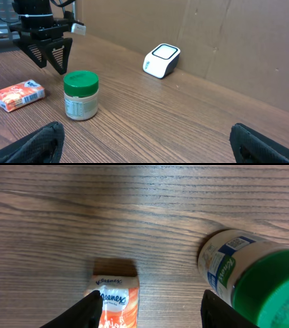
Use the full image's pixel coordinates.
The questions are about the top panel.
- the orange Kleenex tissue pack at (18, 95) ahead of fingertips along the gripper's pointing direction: 22.0 centimetres.
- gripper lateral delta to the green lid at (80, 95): Left: 13.6 centimetres.
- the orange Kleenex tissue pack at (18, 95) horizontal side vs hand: Left.
